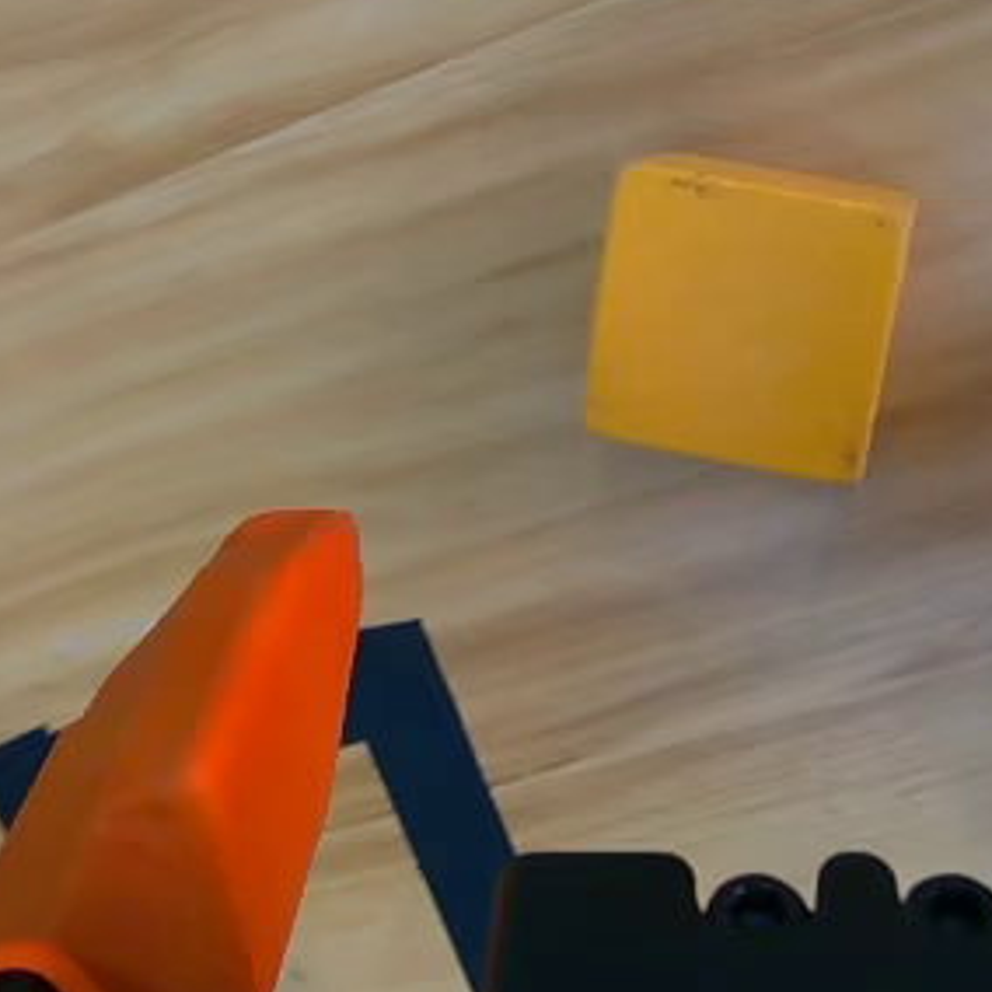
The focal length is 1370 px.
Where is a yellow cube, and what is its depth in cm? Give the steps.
Pixel: (749, 291)
Edges: (601, 287), (889, 341)
Apparent size = √((889 - 601)² + (341 - 287)²) = 293 px
Real size ≈ 4.0 cm
Depth = focal length × real size / apparent size = 1370 × 4.0 / 293 = 18.7 cm
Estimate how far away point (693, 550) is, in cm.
23.7
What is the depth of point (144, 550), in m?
0.254
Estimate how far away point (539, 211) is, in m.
0.227
